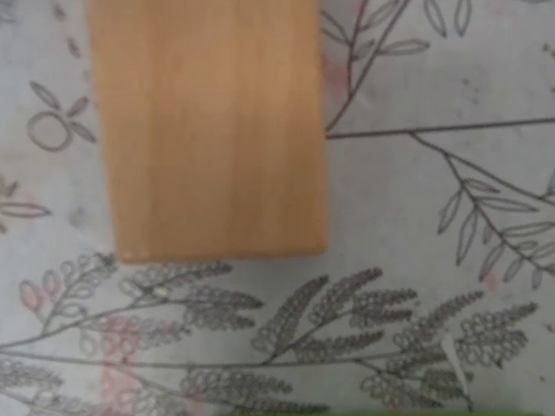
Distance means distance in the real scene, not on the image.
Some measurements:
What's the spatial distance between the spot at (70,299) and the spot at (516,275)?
Around 76mm.
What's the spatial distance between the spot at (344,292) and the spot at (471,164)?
Around 30mm.
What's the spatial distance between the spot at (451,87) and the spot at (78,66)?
Around 58mm.
